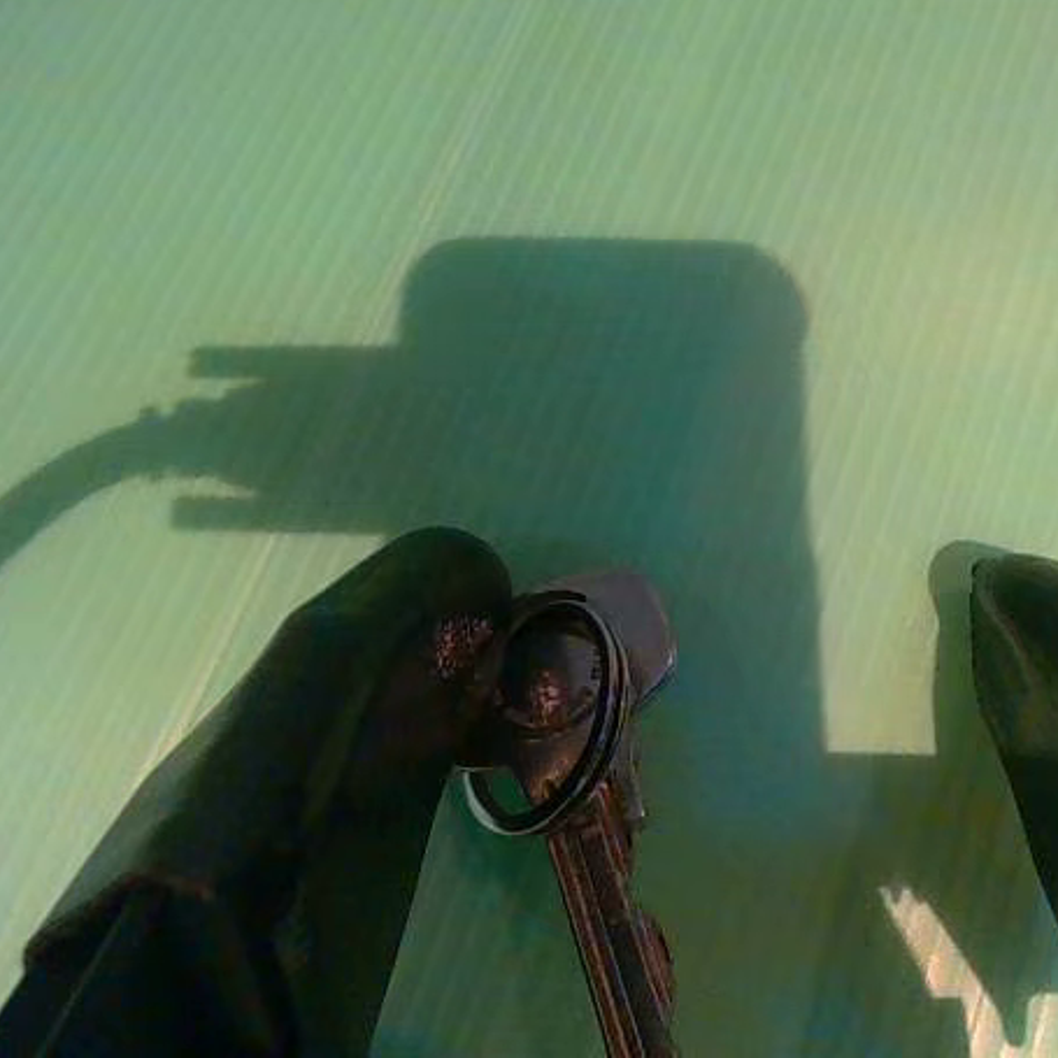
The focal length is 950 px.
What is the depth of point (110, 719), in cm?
10.5
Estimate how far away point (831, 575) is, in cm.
10.1
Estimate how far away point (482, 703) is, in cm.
10.0
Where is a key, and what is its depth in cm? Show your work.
Position in the image: (587, 652)
Edges: (477, 815), (645, 815)
Size in pixels = 645 - 477 = 168 px
True size ≈ 1.7 cm
Depth = focal length × true size / size in pixels = 950 × 1.7 / 168 = 9.6 cm
